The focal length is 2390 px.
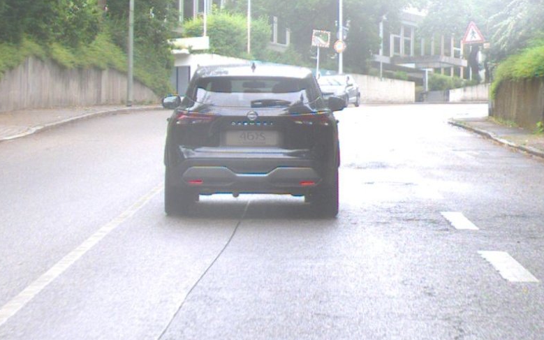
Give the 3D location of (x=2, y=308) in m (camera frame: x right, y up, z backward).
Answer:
(-1.68, -0.86, -15.02)

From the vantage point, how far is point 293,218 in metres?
24.1

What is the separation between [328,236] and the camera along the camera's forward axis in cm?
2125

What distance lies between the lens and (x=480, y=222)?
23.7m

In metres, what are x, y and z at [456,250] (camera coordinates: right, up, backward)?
(1.53, -0.67, -19.90)

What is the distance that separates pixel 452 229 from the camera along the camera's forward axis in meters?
22.6

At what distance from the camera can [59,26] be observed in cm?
7643

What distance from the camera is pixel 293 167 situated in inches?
943

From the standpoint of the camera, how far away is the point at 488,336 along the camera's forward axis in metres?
13.7

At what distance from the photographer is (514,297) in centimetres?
1598

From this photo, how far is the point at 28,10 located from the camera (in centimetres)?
6916
